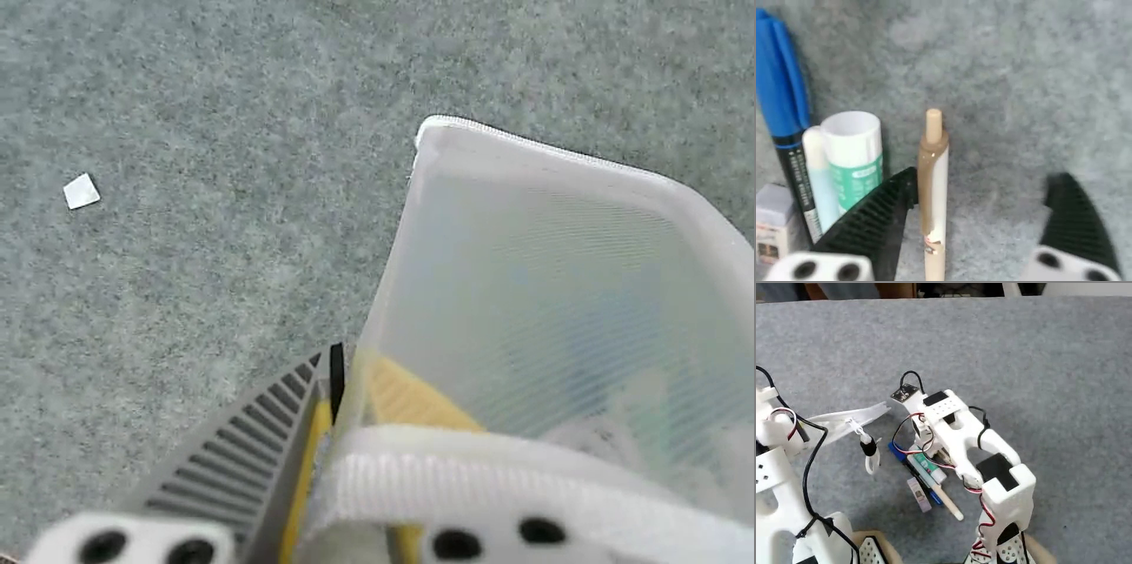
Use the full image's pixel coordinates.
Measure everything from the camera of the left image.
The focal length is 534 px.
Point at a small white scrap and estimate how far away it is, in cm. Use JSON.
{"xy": [81, 190], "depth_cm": 23.0}
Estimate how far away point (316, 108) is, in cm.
22.7
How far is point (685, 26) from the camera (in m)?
0.225
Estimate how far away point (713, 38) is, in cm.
22.7
